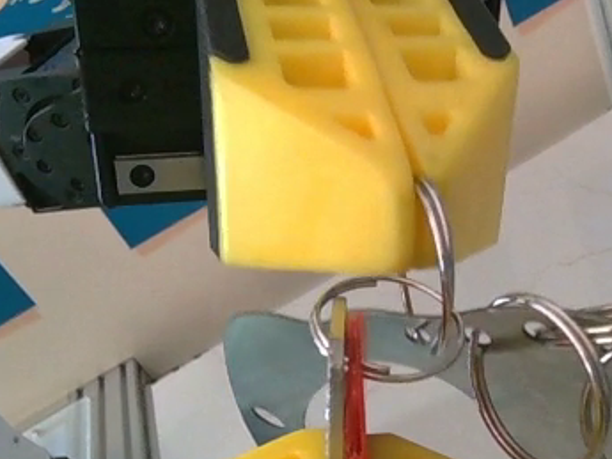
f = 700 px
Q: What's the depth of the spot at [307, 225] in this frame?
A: I'd estimate 10.0cm.
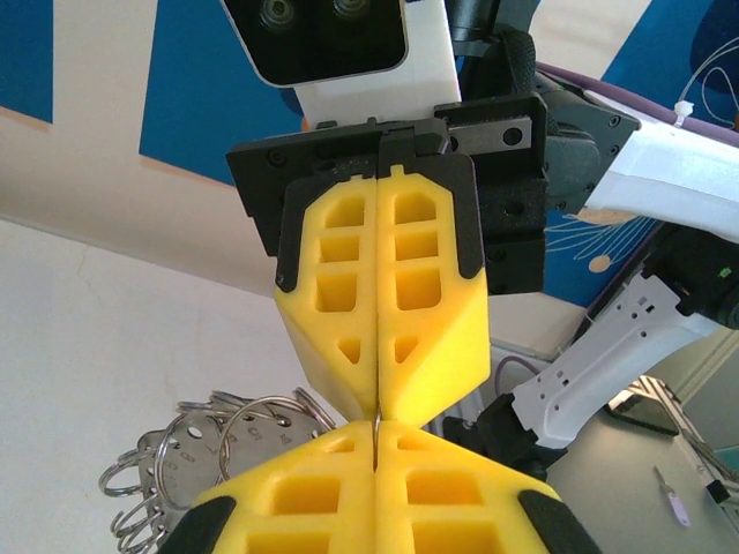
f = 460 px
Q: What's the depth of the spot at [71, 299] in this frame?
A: I'd estimate 55.4cm.
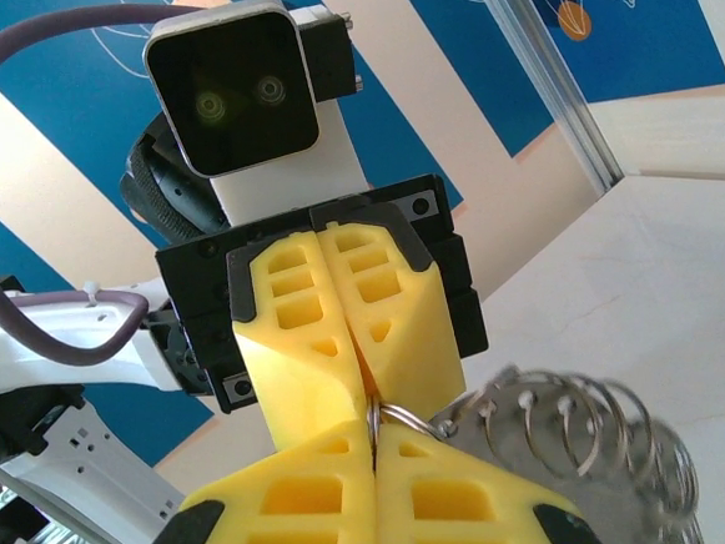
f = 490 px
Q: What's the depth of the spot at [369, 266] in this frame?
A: I'd estimate 13.1cm.
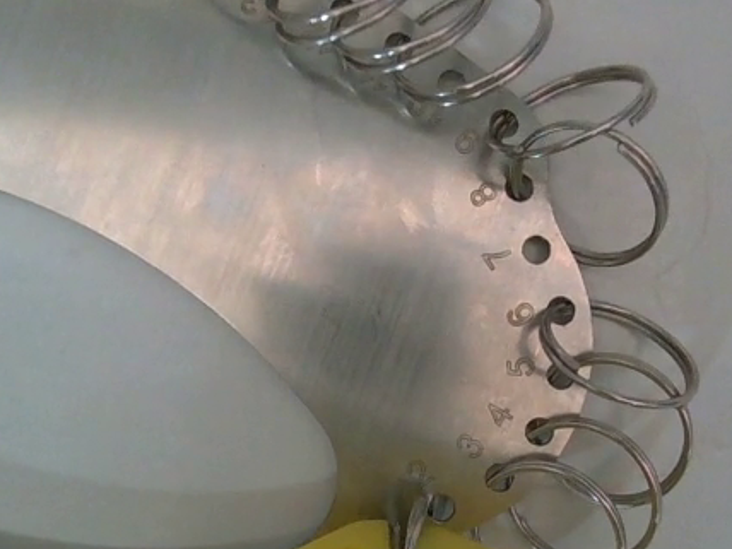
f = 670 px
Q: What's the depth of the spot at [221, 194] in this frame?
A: I'd estimate 10.0cm.
